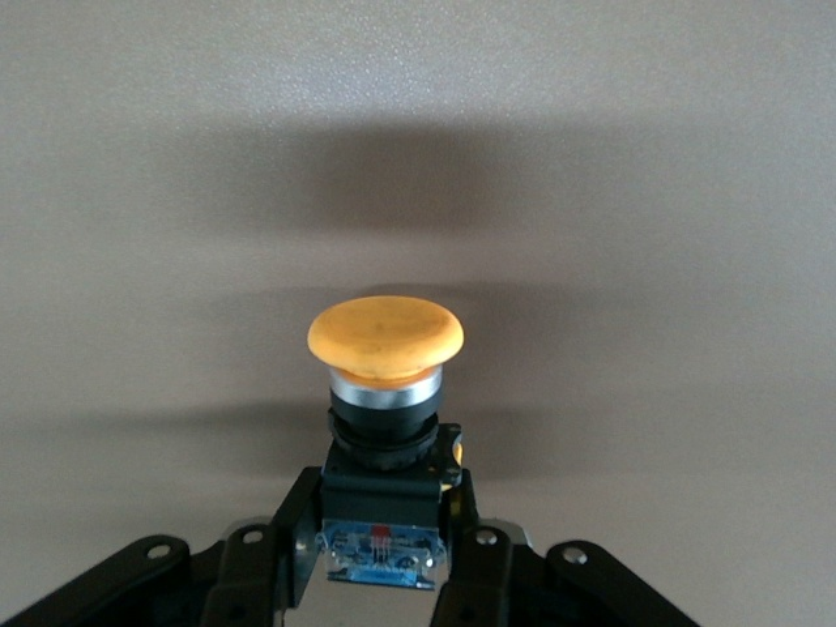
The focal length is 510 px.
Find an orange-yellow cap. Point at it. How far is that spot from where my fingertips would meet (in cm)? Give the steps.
Where the fingertips would meet: pixel (388, 499), depth: about 16.4 cm
Orange-yellow cap: pixel (384, 340), depth: about 12.4 cm
Forward = object depth - fingertip depth = 12.4 - 16.4 = -4.0 cm
Right of the fingertips: about 0.2 cm
Down from the fingertips: about -5.4 cm
Straight-line distance = sqrt(forward^2 + right^2 + down^2) = sqrt((-4.0)^2 + 0.2^2 + (-5.4)^2) = 6.7 cm
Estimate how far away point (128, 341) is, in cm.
16.6
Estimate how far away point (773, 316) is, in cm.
16.4
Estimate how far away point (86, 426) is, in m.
0.18
